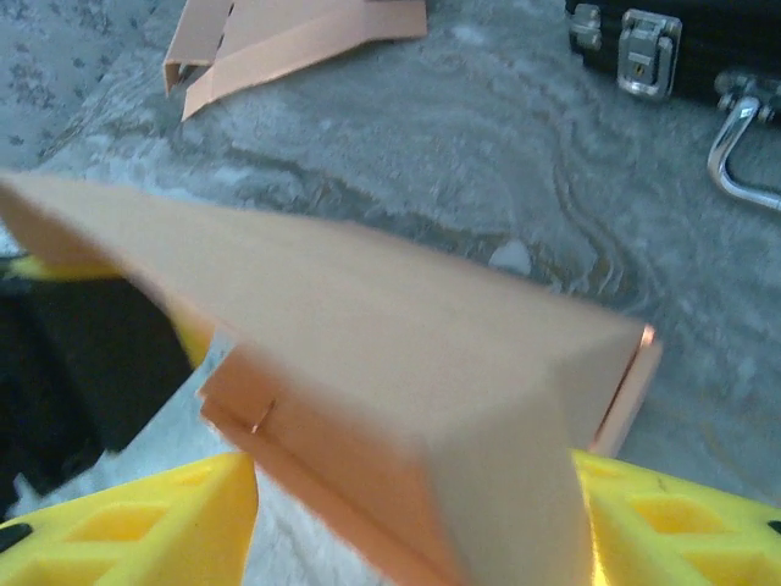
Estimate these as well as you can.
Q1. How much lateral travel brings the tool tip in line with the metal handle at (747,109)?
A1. Probably 14.3 cm to the right.

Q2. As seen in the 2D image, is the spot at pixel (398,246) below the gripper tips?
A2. No.

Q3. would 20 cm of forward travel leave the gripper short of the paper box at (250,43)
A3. yes

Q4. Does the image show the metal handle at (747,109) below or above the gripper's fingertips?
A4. The metal handle at (747,109) appears above the gripper's fingertips in the image.

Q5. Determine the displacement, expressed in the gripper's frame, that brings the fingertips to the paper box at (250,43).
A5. It's 11.6 cm to the left, 9.2 cm up and 37.2 cm forward.

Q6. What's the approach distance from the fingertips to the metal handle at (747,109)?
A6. Approximately 13.4 cm.

